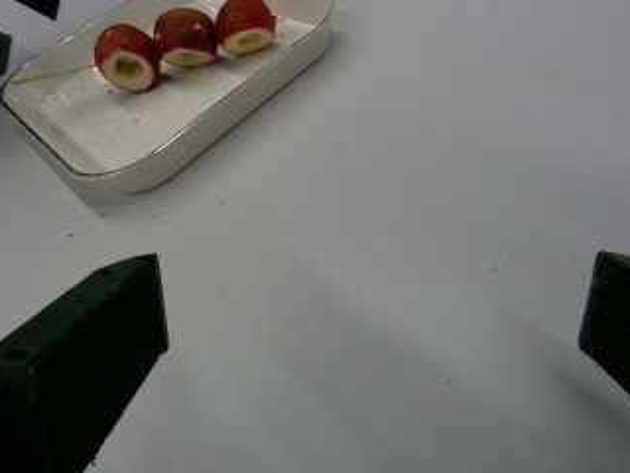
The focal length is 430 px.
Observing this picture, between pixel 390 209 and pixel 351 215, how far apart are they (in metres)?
0.01

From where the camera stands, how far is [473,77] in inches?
6.95

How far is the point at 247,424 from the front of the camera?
11.6 centimetres

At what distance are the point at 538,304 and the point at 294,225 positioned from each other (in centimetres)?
8.2

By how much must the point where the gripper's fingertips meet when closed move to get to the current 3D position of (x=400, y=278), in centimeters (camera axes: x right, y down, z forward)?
(1.3, 0.7, 1.9)

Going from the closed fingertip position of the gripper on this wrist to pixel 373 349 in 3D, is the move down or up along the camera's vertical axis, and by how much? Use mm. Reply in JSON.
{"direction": "down", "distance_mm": 25}

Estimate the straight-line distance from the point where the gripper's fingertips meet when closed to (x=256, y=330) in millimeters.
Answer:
44

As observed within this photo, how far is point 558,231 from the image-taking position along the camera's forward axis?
0.13m

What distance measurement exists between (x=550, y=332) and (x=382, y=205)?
0.07 metres

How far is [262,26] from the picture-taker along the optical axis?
8.11 inches

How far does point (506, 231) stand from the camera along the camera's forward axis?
130 mm

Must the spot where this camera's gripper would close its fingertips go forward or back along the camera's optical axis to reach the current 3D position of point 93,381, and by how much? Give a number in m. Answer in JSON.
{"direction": "back", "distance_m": 0.044}

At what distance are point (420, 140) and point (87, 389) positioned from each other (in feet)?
0.45

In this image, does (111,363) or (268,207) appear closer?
(111,363)

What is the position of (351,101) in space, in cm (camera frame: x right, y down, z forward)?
(1.6, -5.9, 18.7)

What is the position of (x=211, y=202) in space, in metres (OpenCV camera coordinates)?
(-0.041, -0.014, 0.172)

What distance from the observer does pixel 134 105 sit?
0.23m

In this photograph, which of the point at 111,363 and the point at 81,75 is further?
the point at 81,75

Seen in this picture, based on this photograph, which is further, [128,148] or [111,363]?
[128,148]

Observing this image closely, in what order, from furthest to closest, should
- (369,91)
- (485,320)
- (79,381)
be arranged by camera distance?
1. (369,91)
2. (485,320)
3. (79,381)

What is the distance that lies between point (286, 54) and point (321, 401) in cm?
14.6

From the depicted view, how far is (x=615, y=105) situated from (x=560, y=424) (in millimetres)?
117

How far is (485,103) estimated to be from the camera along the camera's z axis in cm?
16.6

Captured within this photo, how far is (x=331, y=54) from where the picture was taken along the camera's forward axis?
0.21 metres

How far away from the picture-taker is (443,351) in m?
0.11

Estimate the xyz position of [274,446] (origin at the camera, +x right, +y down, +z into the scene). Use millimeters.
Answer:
(-10, 54, 111)

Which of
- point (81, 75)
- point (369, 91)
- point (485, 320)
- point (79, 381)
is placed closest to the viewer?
point (79, 381)
